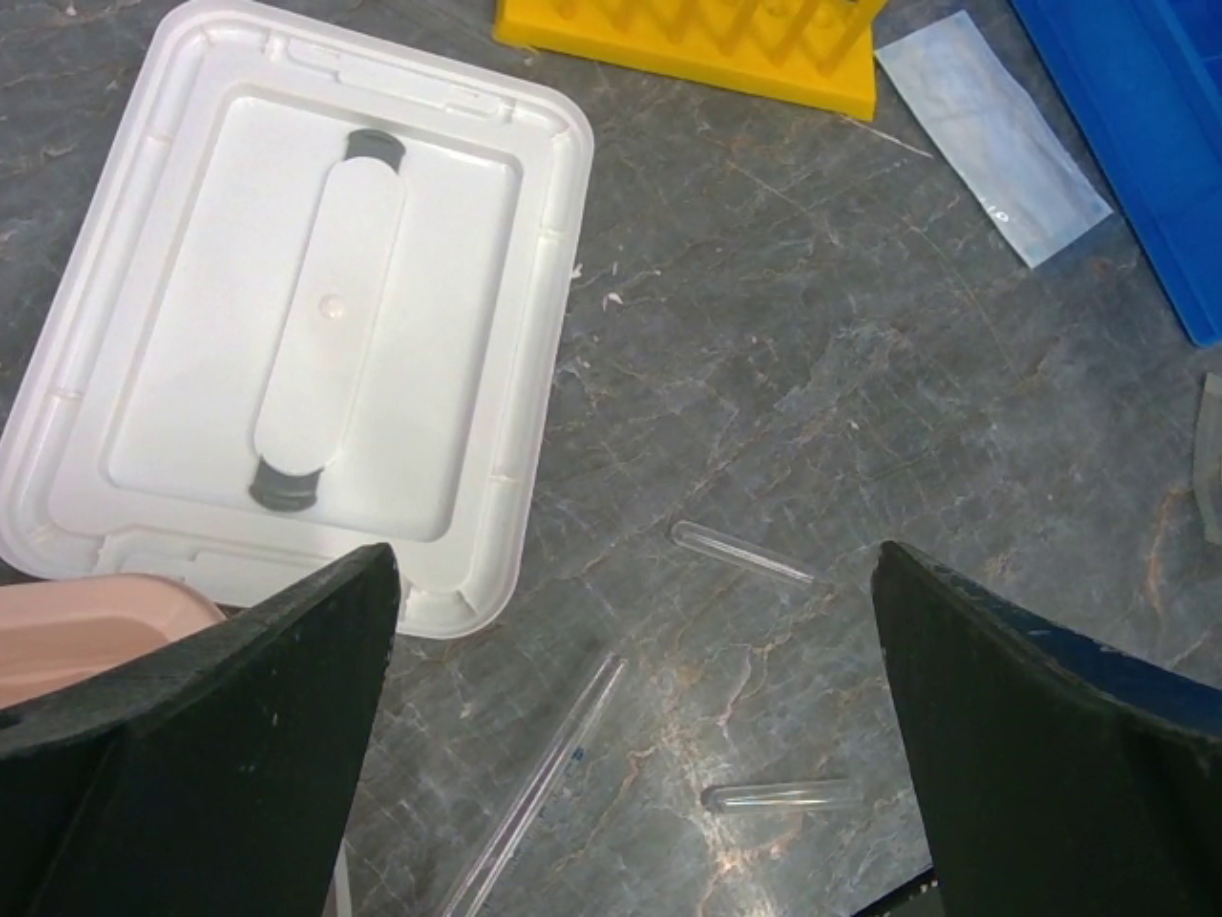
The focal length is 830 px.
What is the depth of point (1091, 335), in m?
0.523
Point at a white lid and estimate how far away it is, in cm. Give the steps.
Position in the image: (296, 342)
Endpoints: (65, 275), (553, 363)
Size in pixels = √((553 - 65)² + (363 - 275)²) = 496 px
Physical size ≈ 22.0 cm
Depth = focal length × physical size / size in pixels = 830 × 22.0 / 496 = 36.8 cm
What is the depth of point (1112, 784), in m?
0.073
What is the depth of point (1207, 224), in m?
0.506
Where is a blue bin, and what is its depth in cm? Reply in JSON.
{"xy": [1201, 224], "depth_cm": 50.9}
